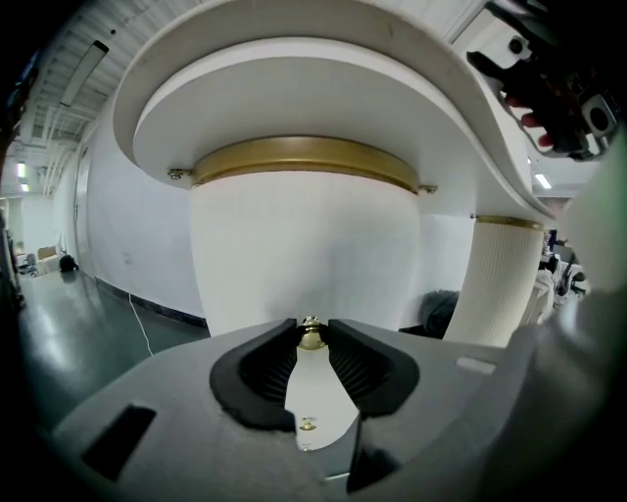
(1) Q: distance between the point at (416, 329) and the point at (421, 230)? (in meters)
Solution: 0.561 meters
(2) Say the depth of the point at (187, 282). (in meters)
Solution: 0.696 meters
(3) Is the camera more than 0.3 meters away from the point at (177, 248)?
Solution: yep
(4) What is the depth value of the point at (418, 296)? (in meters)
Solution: 0.679 meters
